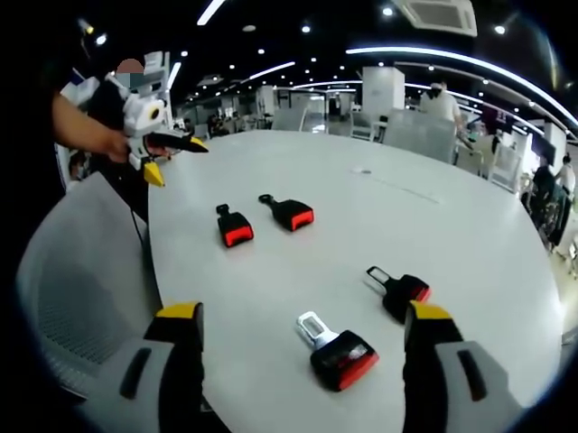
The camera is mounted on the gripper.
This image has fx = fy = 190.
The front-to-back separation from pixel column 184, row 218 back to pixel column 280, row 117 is 130 cm.
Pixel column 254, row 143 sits 107 cm from the camera.
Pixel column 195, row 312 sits 9 cm from the camera.
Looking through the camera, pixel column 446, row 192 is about 46 cm away.
